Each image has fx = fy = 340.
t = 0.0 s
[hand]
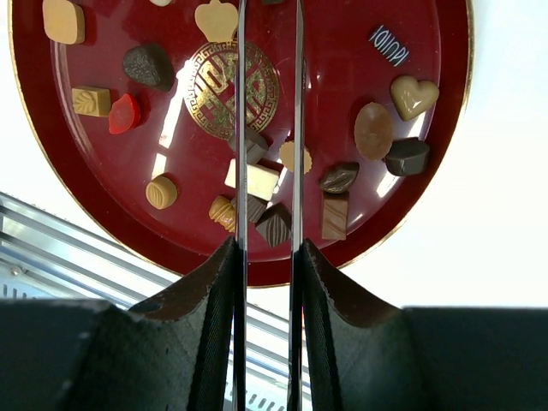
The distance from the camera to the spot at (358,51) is 215mm.
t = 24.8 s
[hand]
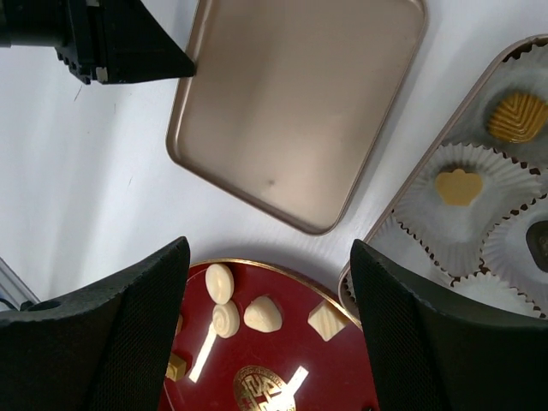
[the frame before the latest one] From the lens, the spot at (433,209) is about 250mm away.
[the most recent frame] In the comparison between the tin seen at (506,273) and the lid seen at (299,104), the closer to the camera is the tin.
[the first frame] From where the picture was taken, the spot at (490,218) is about 246mm away.
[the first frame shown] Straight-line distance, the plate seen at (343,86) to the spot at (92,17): 182mm.
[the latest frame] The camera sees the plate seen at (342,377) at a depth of 283mm.
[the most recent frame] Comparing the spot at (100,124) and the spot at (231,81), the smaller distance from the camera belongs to the spot at (231,81).
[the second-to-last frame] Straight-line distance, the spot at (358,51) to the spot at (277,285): 178mm.
